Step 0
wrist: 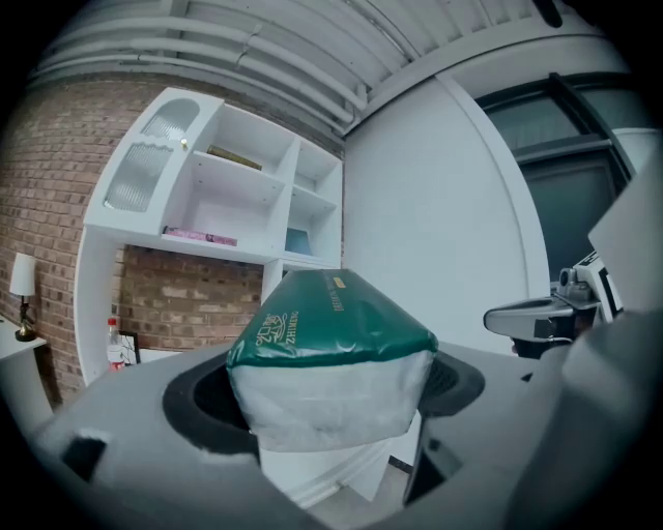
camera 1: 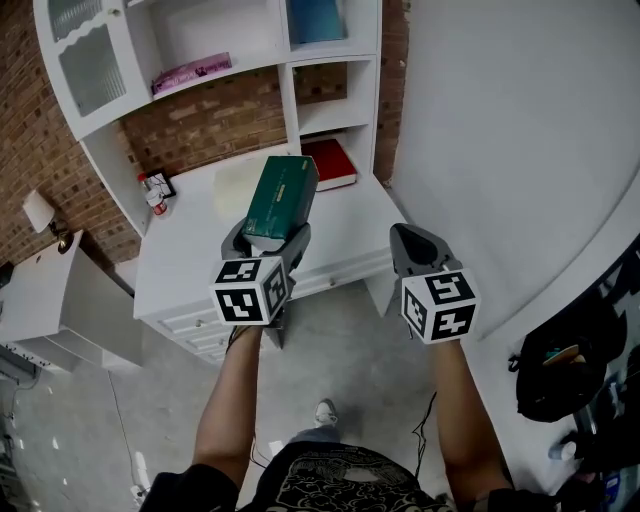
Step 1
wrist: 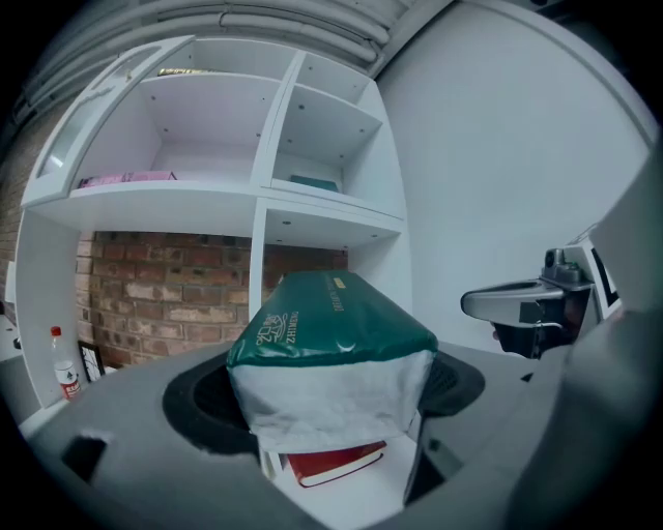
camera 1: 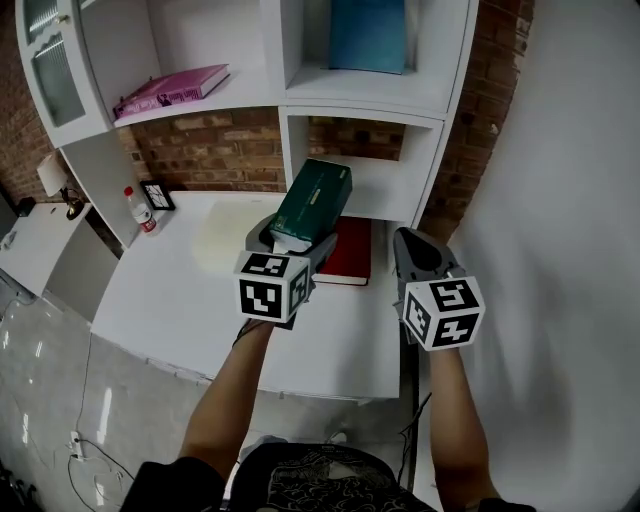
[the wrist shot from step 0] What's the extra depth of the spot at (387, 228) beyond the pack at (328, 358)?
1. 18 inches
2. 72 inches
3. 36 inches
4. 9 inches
3.
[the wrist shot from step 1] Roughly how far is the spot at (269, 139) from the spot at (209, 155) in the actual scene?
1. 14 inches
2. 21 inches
1.
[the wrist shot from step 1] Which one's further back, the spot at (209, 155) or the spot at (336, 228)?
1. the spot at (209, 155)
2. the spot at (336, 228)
1.
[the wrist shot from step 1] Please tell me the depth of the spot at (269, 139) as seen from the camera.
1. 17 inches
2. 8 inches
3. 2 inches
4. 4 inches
2.
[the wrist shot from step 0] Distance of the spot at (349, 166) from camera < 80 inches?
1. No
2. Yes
2.
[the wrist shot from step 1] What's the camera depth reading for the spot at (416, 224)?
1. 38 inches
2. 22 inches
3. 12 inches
3.
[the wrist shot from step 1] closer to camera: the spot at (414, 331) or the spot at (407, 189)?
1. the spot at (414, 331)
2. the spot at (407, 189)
1.
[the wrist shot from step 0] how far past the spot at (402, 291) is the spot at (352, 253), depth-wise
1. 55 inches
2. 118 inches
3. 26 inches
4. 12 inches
4.
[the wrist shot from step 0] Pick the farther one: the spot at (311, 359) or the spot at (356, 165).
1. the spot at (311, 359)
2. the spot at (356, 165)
2.
